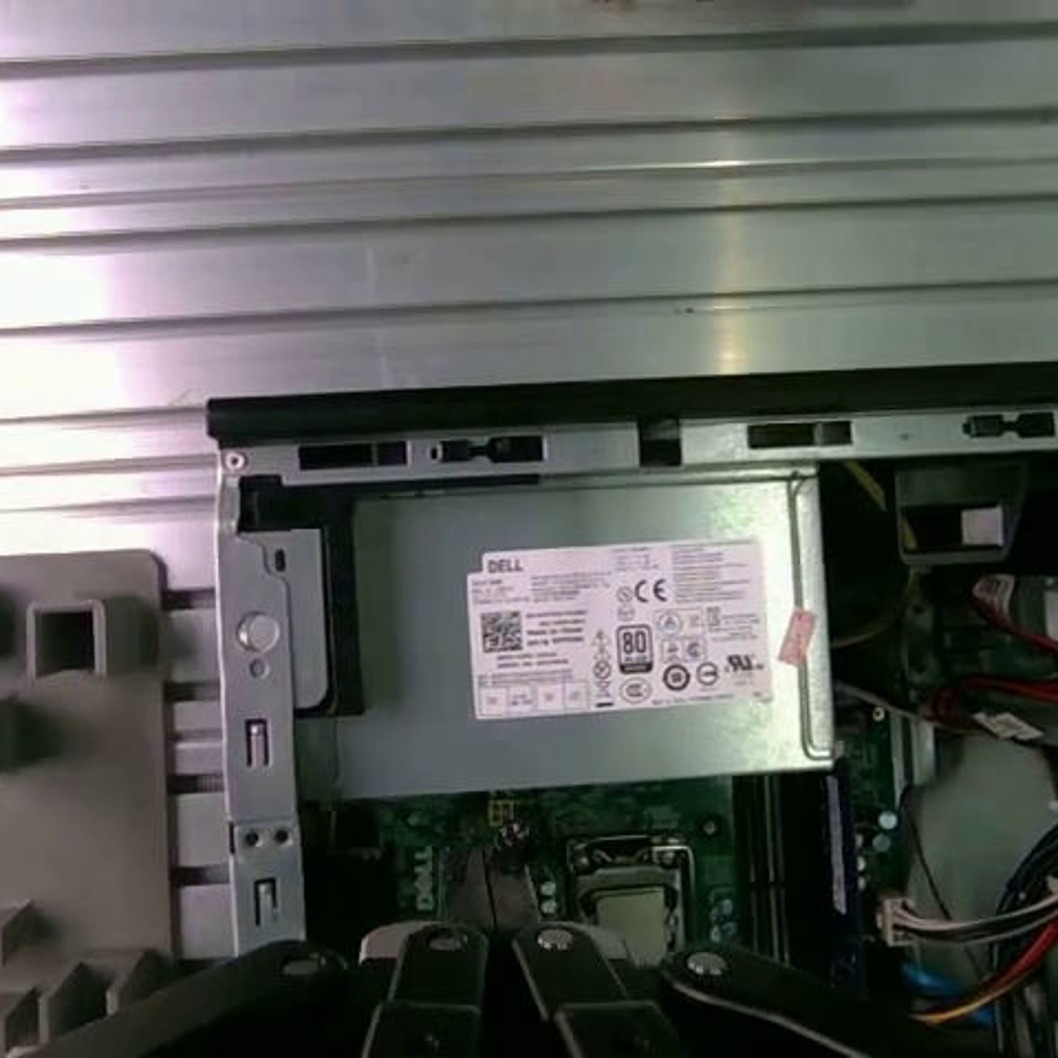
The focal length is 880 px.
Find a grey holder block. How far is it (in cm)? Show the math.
Pixel: (95, 638)
Endpoints: (26, 639), (143, 635)
Apparent size = sqrt((143 - 26)**2 + (639 - 635)**2) = 117 px
True size ~ 4.5 cm
Distance = focal length * true size / apparent size = 880 * 4.5 / 117 = 33.8 cm
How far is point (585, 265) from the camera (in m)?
0.386
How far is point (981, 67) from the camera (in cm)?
39.1
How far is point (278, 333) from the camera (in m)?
0.381
